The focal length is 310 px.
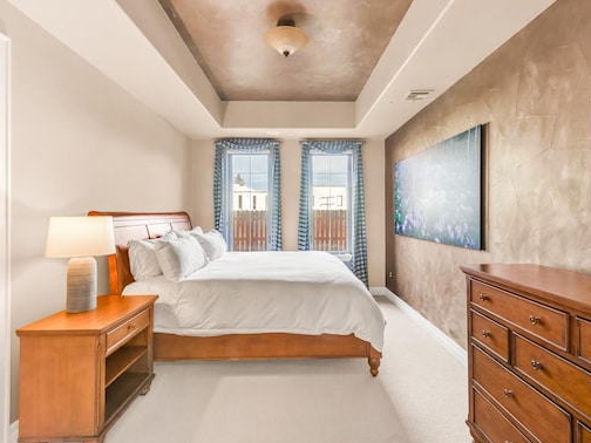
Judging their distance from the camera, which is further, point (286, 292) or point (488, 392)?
point (286, 292)

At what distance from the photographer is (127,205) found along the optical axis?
321 centimetres

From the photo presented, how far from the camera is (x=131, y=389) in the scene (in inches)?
88.9

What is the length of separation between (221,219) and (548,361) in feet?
14.6

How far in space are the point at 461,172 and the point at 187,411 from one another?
9.64ft

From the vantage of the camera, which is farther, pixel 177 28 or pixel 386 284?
pixel 386 284

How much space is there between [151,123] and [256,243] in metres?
2.43

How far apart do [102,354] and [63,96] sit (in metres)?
1.82

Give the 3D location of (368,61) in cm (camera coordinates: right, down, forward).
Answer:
(79, -172, 330)

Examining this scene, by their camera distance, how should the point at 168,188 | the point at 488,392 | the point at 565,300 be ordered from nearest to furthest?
the point at 565,300, the point at 488,392, the point at 168,188

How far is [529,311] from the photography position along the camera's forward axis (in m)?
1.41

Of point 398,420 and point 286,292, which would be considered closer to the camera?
point 398,420

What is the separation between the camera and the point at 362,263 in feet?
17.0

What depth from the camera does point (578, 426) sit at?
46.7 inches

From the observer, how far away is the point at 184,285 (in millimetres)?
2659

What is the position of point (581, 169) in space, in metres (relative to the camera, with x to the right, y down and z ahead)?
(1.56, -0.29, 1.71)

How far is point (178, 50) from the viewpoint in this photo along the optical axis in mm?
2791

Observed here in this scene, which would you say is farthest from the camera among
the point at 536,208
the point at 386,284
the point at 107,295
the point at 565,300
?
the point at 386,284

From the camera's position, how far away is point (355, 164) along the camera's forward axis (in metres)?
5.16

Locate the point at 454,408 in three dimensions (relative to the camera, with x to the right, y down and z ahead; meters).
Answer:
(1.11, 1.30, 2.23)

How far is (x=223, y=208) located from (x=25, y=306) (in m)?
3.31

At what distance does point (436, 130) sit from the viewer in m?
3.37

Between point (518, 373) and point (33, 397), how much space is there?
2549mm
